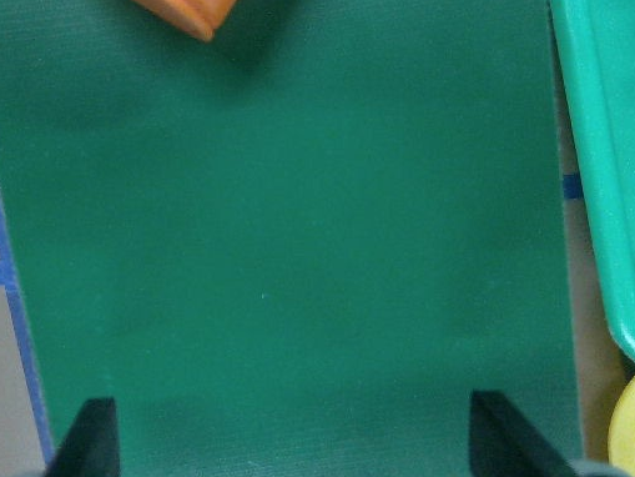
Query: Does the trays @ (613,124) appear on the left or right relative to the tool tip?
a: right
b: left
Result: a
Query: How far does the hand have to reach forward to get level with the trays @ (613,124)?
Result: 2 inches
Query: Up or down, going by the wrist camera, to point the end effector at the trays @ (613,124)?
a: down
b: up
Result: b
